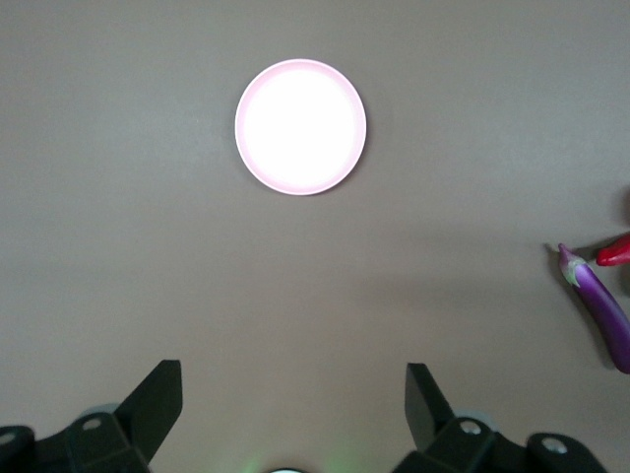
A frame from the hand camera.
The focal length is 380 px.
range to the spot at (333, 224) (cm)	62
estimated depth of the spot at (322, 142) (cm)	59
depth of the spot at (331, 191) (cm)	61
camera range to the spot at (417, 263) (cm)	62
